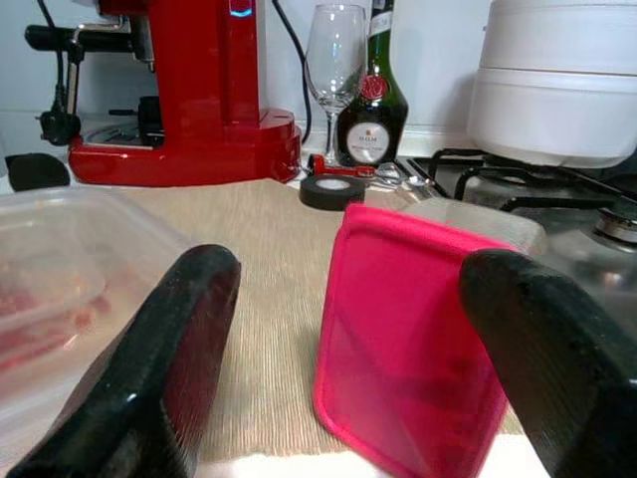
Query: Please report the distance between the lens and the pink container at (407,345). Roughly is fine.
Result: 13 centimeters.
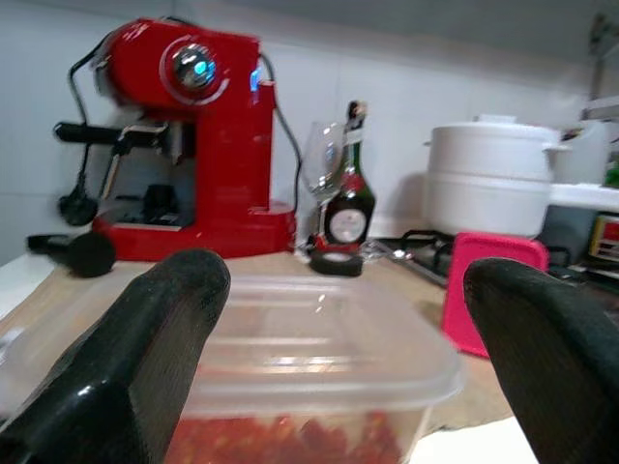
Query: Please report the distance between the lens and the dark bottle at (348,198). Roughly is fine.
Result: 65 centimeters.
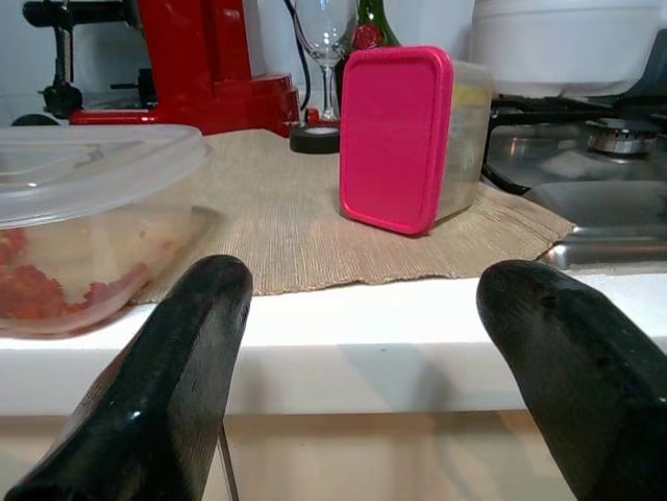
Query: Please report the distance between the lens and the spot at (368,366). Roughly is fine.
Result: 16 centimeters.
